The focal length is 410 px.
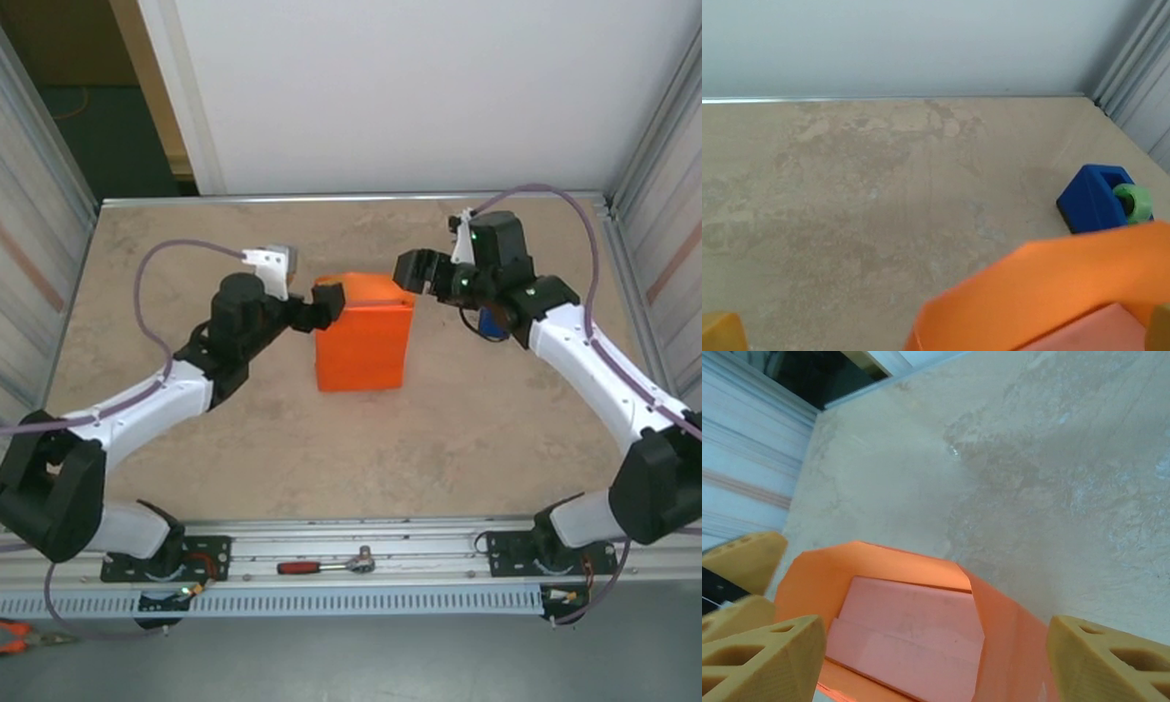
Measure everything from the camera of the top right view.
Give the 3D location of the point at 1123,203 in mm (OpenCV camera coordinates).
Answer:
(198, 29, 432)

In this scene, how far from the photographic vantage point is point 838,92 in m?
0.587

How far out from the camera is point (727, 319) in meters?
0.089

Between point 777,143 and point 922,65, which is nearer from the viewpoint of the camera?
point 777,143

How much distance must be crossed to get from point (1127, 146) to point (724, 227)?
0.594 m

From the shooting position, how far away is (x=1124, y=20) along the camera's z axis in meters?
0.750

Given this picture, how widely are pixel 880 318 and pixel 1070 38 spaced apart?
2.007 ft

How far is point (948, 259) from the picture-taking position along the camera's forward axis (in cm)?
38.5

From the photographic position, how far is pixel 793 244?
34.6cm

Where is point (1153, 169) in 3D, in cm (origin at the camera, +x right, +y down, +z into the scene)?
(34.2, -1.0, 64.0)

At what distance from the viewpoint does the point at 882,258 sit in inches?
14.34

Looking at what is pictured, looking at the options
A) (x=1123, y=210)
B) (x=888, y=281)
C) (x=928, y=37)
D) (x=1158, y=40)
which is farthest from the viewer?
(x=1158, y=40)

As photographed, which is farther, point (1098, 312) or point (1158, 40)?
point (1158, 40)

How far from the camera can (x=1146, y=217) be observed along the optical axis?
0.418 metres

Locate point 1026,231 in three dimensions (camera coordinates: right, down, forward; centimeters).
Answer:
(9.9, 6.1, 44.7)

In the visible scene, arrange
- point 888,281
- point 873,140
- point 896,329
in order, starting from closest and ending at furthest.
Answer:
1. point 896,329
2. point 888,281
3. point 873,140

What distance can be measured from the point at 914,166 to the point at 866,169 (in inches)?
2.21

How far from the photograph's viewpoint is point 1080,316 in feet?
0.618

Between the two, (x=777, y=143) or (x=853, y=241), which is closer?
(x=853, y=241)

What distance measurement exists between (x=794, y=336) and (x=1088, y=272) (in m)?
0.217

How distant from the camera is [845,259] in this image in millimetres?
351

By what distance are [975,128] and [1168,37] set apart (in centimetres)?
40.6

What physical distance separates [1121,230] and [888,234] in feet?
0.819
